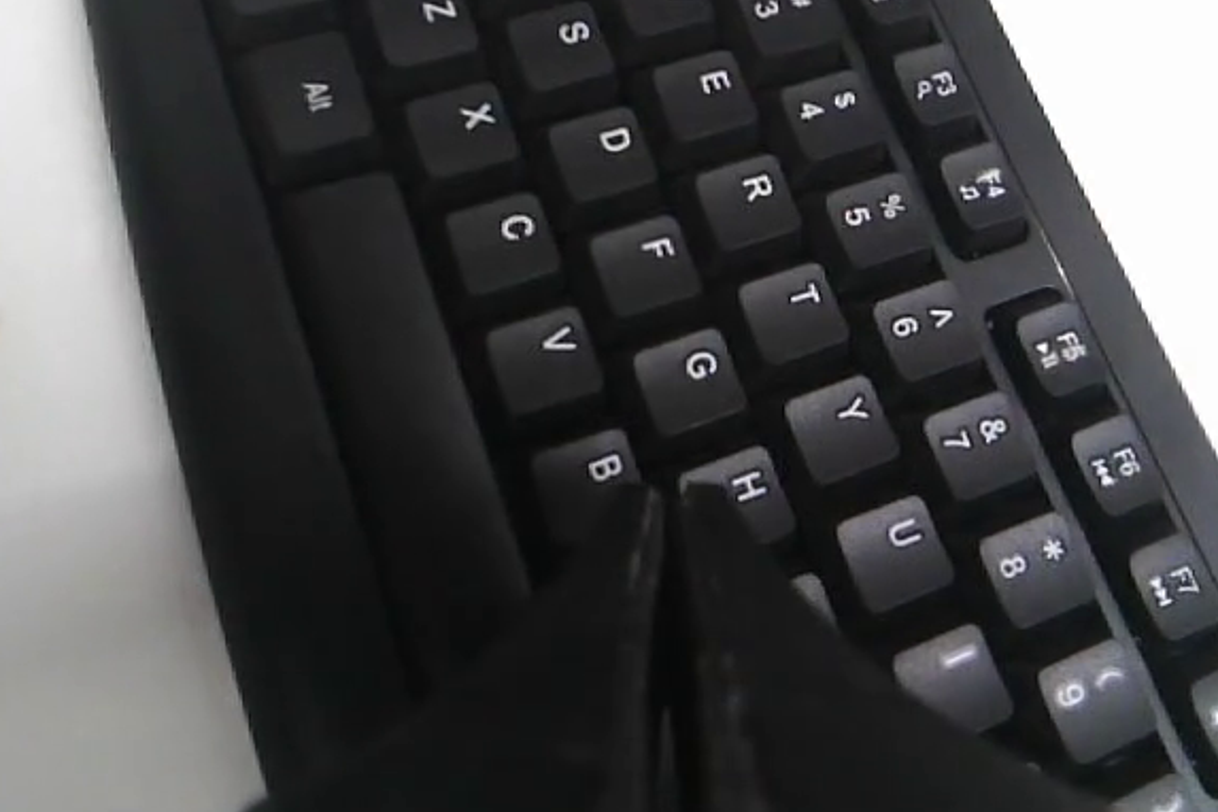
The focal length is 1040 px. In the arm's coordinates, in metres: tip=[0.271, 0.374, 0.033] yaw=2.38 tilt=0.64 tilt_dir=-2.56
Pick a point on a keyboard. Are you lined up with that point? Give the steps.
Keyboard: pixel (611, 134)
Where the gripper would land, going straight down: (633, 615)
Gap right in the image ≈ -0.005 m
Gap up in the image ≈ 0.070 m
Image right, in the arm's axes = (cos(yaw), sin(yaw)) = (cos(2.38), sin(2.38)) = (-0.724, 0.690)
Image up, in the arm's axes = (-sin(yaw), cos(yaw)) = (-0.690, -0.724)
Move = gap right × image right + gap up × image up = -0.005 × (-0.724, 0.690) + 0.070 × (-0.690, -0.724) = (-0.045, -0.054) m
New position = tip + move = (0.271, 0.374) + (-0.045, -0.054) = (0.226, 0.320) m
Length of the move = √((-0.045)² + (-0.054)²) = 0.070 m
Lined up (within 0.02 m)? 0.070 ≥ 0.02, so no
